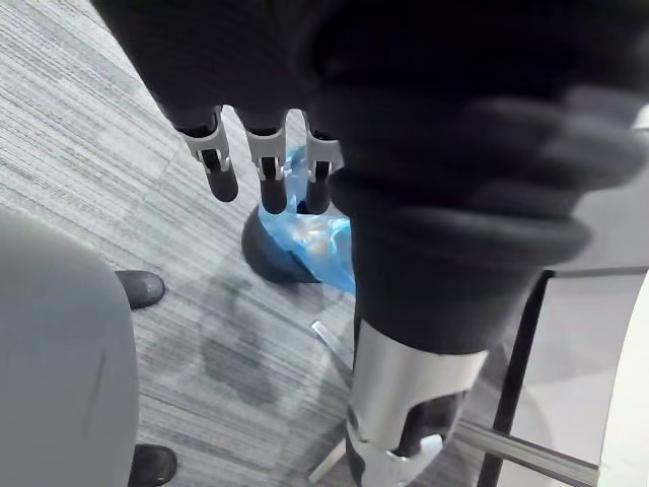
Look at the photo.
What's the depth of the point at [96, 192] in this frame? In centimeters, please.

50 cm

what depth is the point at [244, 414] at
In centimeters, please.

59 cm

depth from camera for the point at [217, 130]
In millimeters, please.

123 mm

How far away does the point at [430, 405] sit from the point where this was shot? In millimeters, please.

81 mm

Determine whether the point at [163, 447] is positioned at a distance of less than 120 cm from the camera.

Yes

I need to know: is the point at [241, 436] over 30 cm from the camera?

Yes

